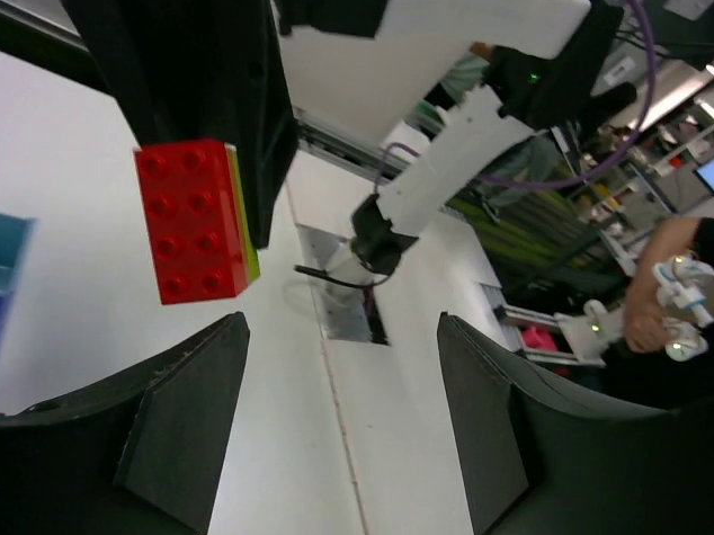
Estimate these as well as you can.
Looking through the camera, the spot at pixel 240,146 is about 8.2 in away.
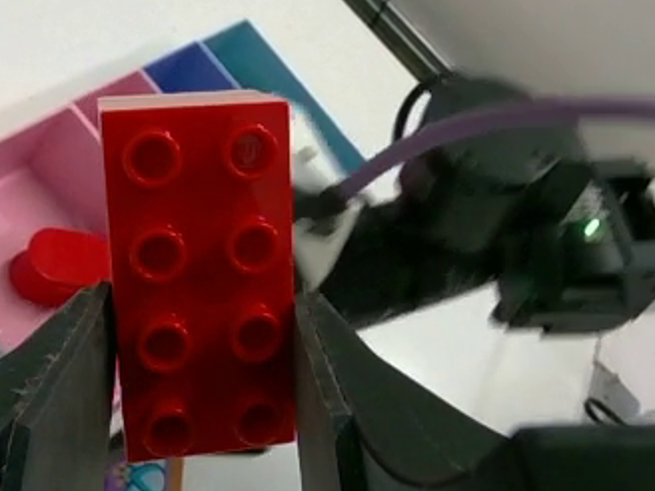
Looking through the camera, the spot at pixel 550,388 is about 32.2 in away.
